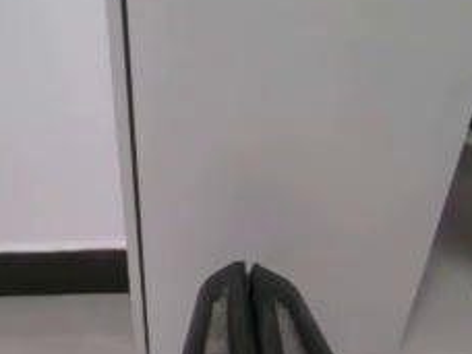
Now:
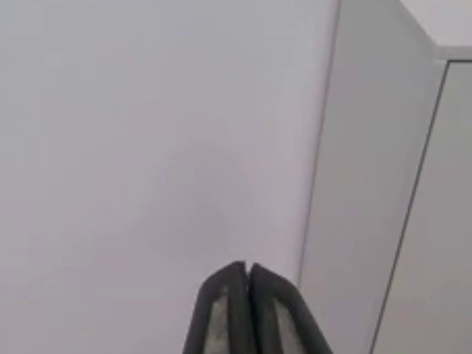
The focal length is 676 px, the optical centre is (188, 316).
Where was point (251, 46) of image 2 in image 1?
out of view
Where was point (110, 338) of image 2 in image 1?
out of view
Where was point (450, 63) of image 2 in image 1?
out of view
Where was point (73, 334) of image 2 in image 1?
out of view
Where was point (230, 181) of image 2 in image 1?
out of view
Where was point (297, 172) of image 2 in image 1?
out of view
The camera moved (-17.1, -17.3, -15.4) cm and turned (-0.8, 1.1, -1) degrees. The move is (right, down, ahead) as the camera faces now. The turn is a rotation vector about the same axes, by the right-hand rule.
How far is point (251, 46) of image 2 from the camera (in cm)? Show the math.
Same point in image 1: out of view, so can't triangulate
Depth ≈ 52.3 cm
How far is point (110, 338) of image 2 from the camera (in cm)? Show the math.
Same point in image 1: out of view, so can't triangulate
Depth ≈ 71.1 cm
